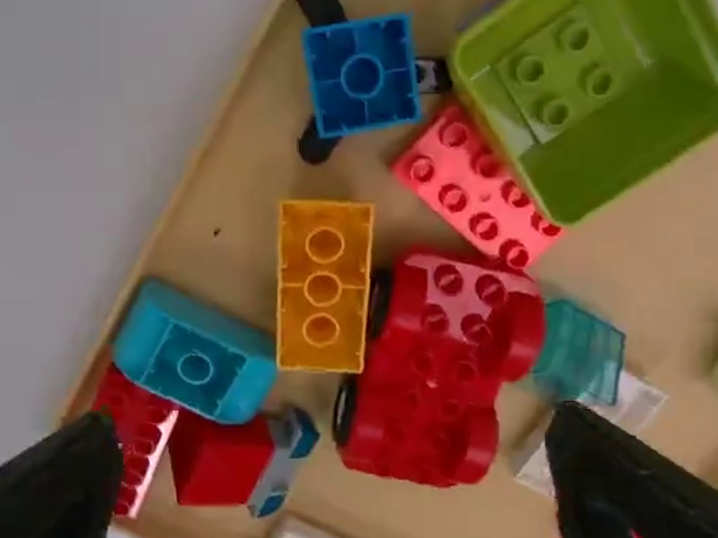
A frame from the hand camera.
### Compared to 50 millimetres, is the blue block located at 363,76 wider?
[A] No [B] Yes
A

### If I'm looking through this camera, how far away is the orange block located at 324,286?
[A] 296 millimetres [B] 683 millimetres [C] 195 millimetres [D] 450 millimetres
C

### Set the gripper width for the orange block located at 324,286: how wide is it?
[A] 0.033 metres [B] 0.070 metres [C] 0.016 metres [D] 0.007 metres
A

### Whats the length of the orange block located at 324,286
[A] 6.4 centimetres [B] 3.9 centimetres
A

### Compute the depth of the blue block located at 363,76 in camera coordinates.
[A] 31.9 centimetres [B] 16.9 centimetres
B

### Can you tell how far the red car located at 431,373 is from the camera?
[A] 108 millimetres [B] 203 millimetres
B

